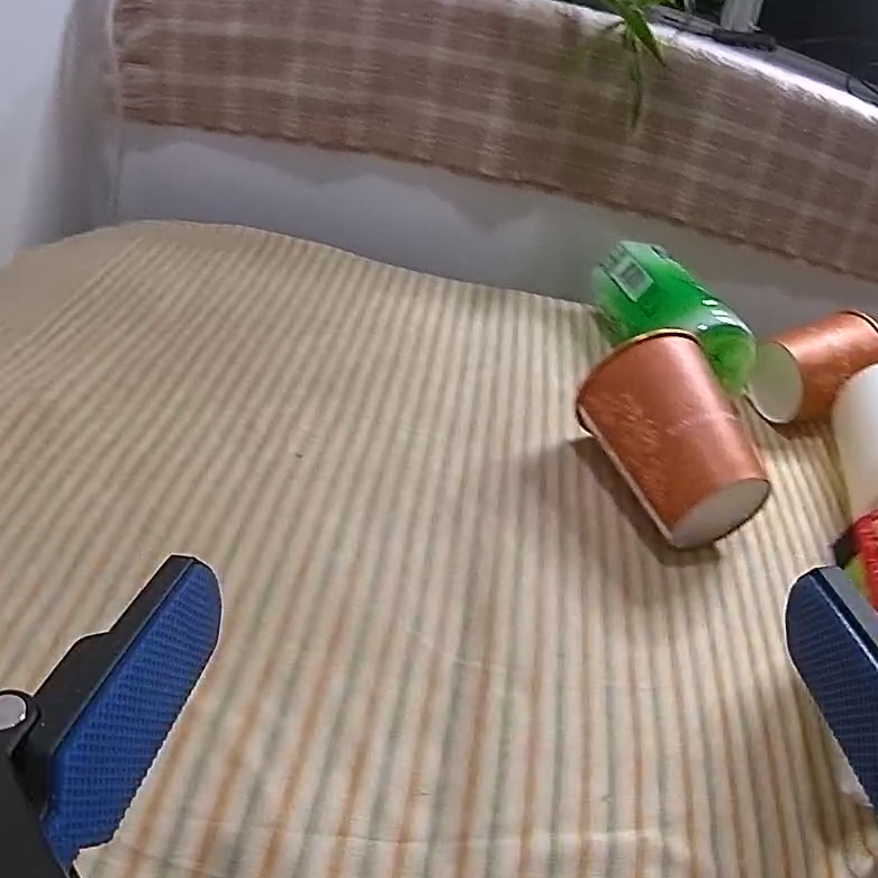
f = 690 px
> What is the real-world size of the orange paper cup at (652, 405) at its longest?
9.9 cm
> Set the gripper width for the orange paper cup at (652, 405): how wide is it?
5.9 cm
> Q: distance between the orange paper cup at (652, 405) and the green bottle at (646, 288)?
12.9 cm
